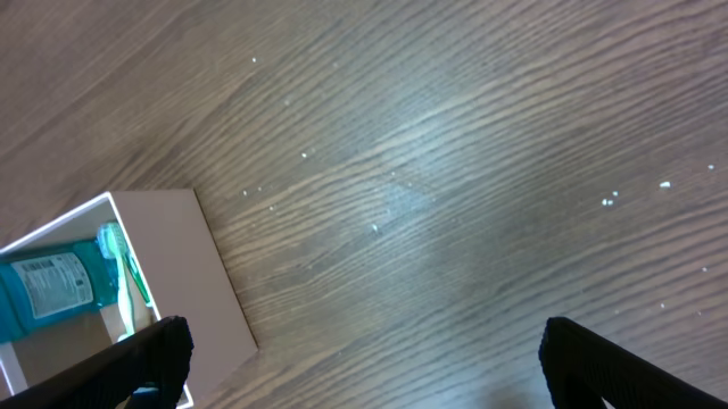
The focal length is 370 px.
Along where the gripper points, the separation between its tips and the teal bottle is 219 mm.
I need to move sideways to line up with the teal bottle, and the move is 297 mm to the left.
